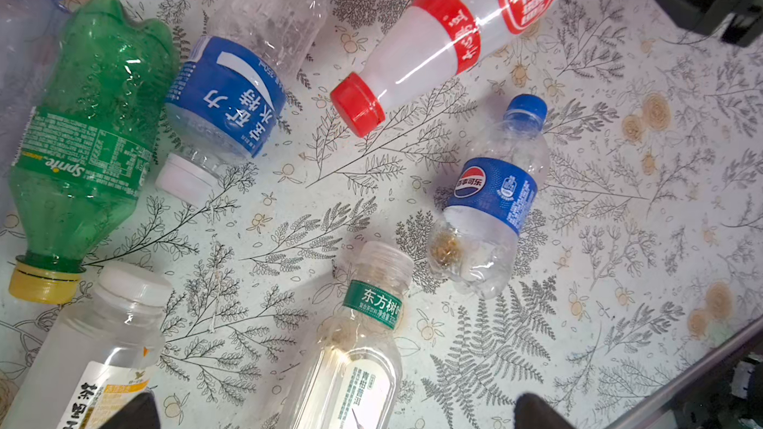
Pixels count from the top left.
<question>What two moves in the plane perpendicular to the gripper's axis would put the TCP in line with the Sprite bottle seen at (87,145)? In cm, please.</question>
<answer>Left by 12.8 cm, up by 2.9 cm.</answer>
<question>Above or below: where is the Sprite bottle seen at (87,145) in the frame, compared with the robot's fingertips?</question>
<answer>Above.</answer>
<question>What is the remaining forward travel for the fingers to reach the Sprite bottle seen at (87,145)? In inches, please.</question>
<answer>About 4.8 in.</answer>
